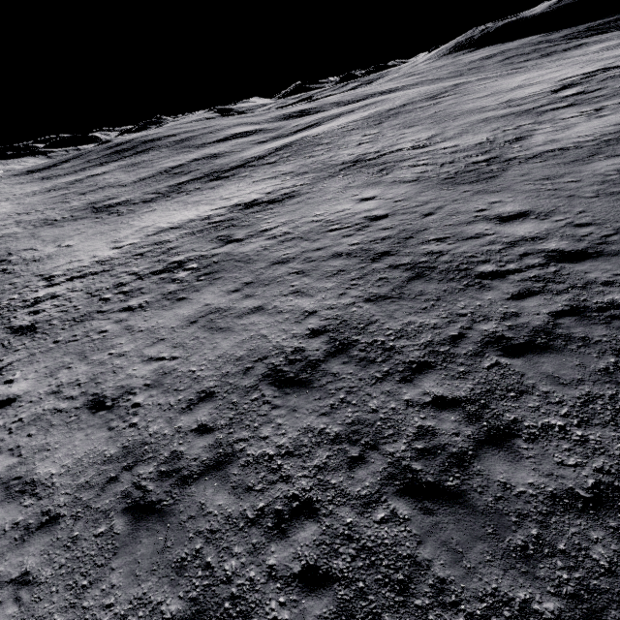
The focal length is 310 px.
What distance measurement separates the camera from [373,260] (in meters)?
12.2

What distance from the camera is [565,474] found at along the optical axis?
5.32m

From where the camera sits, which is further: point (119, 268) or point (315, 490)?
point (119, 268)

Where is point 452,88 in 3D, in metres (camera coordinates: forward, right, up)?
(41.78, 19.26, 29.83)

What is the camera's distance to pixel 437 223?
12.9 m

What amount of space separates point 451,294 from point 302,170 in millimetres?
23133

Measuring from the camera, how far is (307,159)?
30938mm

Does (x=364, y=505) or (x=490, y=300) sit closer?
(x=364, y=505)

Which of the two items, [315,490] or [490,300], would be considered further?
[490,300]

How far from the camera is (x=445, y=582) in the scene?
4.74 metres

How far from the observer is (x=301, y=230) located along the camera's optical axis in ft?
54.9

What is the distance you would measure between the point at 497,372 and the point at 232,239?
15668 millimetres

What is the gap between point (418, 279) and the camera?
10430mm

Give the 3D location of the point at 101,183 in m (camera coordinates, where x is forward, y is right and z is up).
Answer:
(52.62, -35.44, 21.46)

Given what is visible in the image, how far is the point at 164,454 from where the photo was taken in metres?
7.57

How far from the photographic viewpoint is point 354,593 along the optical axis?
489 centimetres

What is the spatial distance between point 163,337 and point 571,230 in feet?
47.7

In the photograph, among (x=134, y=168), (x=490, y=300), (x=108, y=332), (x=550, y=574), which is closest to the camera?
(x=550, y=574)

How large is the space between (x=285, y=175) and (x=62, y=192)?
47542 mm

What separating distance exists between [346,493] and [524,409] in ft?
13.1

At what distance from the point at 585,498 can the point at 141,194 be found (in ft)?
152

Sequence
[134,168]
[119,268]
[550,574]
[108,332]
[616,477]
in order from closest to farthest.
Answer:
[550,574] < [616,477] < [108,332] < [119,268] < [134,168]

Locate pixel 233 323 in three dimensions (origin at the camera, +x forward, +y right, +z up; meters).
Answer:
(11.23, -2.75, -0.47)
